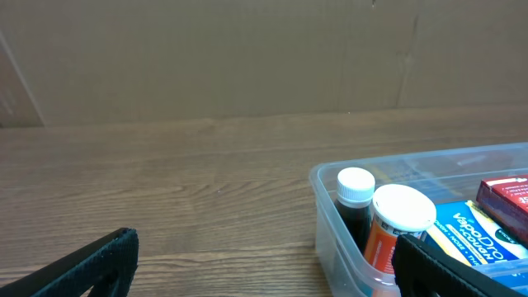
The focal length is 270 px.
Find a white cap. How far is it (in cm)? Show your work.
Location: (356, 182)
Edge pixels: (355, 167), (355, 208)
Apparent size = 208 - 167 = 41 px
Real size ≈ 3.4 cm
Distance from the camera = focal length × real size / apparent size = 270 × 3.4 / 41 = 22.4 cm
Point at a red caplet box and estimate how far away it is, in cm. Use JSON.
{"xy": [503, 190], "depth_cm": 26.9}
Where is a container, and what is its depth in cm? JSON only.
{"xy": [444, 173], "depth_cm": 29.0}
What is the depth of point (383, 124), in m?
0.568
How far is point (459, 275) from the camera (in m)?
0.065
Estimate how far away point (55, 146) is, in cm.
51.1
